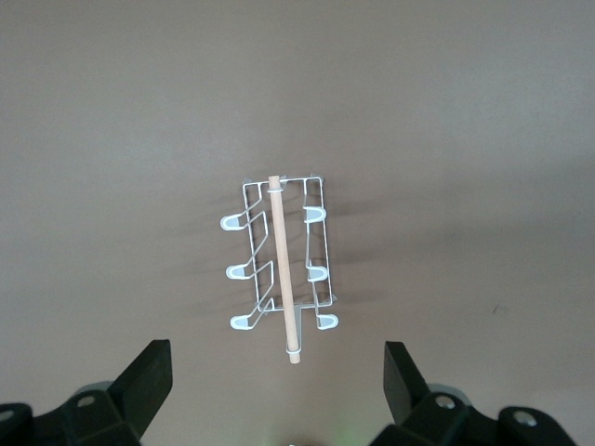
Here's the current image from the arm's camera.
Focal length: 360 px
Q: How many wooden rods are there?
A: Just one
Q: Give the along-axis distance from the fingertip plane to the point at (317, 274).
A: 31.1cm
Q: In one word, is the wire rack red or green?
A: White
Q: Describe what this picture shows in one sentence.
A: A white wire rack with looped, pale-tipped prongs and a light wooden rod lying along it sits on a plain grey-brown surface, with two black gripper fingers at the bottom corners.
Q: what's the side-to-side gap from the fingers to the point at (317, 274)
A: 3.2cm right
